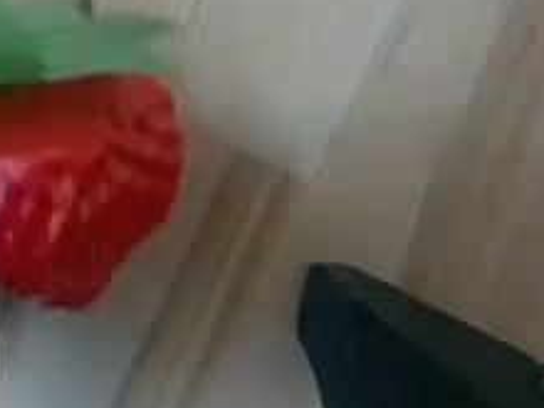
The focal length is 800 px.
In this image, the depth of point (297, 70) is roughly 10.4 cm.
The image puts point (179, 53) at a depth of 10.0 cm.
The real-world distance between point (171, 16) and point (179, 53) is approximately 0.5 cm.
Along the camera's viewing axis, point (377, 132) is 10.7 cm out.
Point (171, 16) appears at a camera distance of 9.9 cm.
